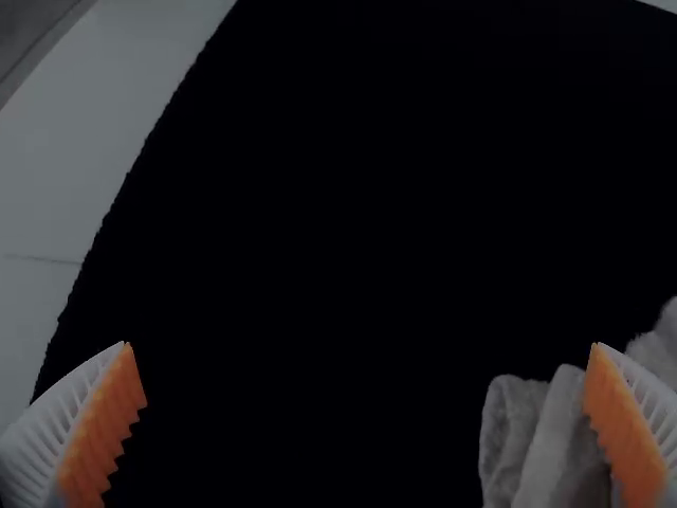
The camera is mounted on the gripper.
sensor-to-point (x=600, y=385) distance: 115mm
nearest to cam (point (x=48, y=300)|point (x=535, y=399)): point (x=535, y=399)
point (x=57, y=250) distance to camera: 337mm
point (x=22, y=191) depth (from camera): 368mm
